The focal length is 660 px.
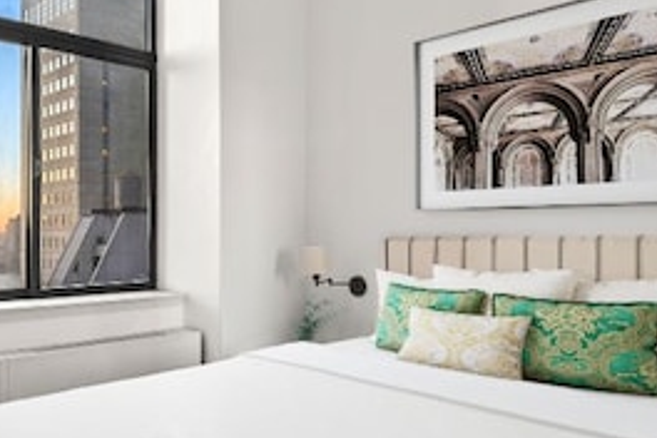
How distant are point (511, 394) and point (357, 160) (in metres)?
1.88

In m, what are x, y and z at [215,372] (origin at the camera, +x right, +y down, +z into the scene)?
(-0.40, 0.55, 2.42)

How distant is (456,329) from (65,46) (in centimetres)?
245

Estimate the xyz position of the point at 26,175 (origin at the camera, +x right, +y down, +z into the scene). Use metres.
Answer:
(-1.48, -0.21, 3.35)

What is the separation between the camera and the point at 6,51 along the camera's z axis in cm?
329

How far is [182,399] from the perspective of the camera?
205cm

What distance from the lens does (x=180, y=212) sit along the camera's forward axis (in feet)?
12.0

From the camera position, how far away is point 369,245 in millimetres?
3551

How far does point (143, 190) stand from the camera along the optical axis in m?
3.78

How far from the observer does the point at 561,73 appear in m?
2.76

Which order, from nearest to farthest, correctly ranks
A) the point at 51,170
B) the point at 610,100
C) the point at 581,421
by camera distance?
1. the point at 581,421
2. the point at 610,100
3. the point at 51,170

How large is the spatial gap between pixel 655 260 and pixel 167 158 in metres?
2.54

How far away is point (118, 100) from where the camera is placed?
3.68 m

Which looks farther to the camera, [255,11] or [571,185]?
[255,11]

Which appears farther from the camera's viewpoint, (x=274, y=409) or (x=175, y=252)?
(x=175, y=252)

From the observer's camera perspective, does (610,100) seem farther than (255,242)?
No

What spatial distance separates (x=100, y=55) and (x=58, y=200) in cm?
80

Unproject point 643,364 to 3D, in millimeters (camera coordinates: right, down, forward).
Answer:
(990, 456, 2027)

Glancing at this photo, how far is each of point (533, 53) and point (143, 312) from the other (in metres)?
2.28

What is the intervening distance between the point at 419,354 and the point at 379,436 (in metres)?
0.79

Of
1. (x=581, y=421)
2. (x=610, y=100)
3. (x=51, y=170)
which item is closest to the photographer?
(x=581, y=421)

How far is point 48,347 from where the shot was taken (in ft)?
10.0

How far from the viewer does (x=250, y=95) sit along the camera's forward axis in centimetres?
363
